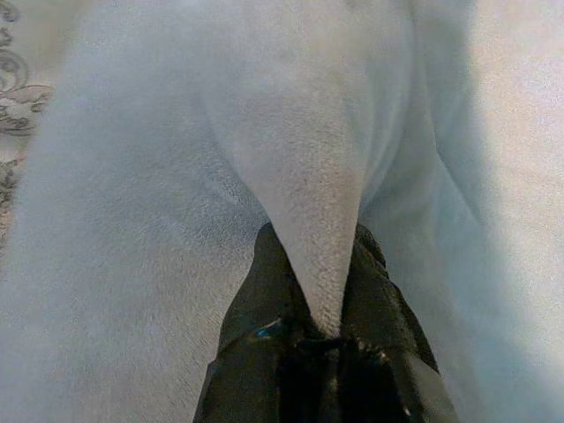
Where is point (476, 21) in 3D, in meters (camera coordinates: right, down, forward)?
(0.132, -0.129, 0.242)

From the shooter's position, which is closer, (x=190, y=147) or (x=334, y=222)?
(x=334, y=222)

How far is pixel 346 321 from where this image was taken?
0.062m

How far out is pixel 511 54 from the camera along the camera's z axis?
0.728 ft

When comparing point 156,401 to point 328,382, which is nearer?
point 328,382

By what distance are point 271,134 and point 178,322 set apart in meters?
0.056

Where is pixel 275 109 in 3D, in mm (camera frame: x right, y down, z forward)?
(-1, -22, 77)

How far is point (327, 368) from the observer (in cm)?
6.1

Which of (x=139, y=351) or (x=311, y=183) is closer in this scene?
(x=311, y=183)

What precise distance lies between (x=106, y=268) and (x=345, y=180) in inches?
3.08

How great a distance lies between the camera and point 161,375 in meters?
0.092

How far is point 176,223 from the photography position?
10.4 cm

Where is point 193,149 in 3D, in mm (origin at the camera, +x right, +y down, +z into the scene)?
(-26, -18, 104)

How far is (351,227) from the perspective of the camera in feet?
0.214

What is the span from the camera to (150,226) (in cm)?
10.5

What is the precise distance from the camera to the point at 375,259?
0.068 metres

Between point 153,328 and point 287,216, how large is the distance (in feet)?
0.183

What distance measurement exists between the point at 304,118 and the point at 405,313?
42mm

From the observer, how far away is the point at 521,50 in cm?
21.9

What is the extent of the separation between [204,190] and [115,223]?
1.22 inches

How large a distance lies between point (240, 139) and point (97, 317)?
0.219ft
